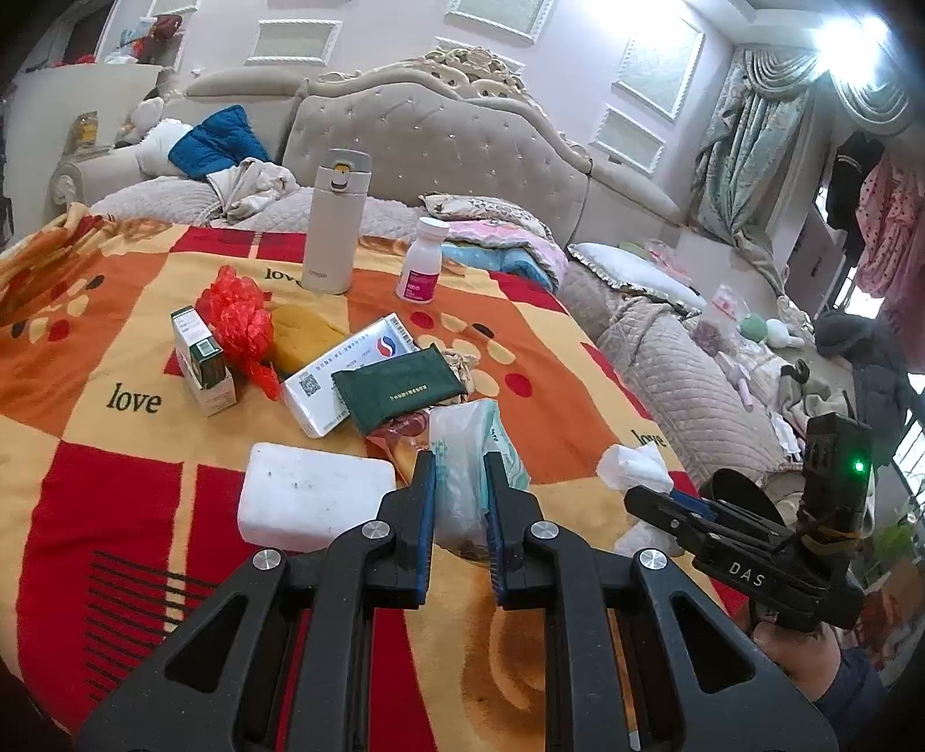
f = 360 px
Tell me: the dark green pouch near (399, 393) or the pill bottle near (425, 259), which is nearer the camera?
The closer one is the dark green pouch.
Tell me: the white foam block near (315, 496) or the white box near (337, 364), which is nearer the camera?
The closer one is the white foam block.
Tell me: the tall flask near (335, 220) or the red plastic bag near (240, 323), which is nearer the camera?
The closer one is the red plastic bag.
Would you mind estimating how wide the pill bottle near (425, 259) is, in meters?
Somewhere near 0.047 m.
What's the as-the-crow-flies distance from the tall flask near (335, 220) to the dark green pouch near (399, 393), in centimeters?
Straight line: 23.0 cm.
